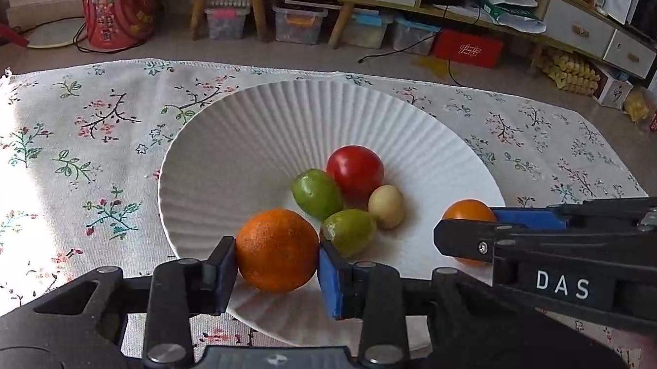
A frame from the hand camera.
1. I'm curious how wide the red tomato is. (Unit: millimeters) No need to be exact.
35
2. Estimate the distance from the camera to the flowered tablecloth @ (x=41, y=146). (Unit: millimeters) No need to be exact.
245
3. Is the white ribbed plate or is the red tomato the farther one from the camera?
white ribbed plate
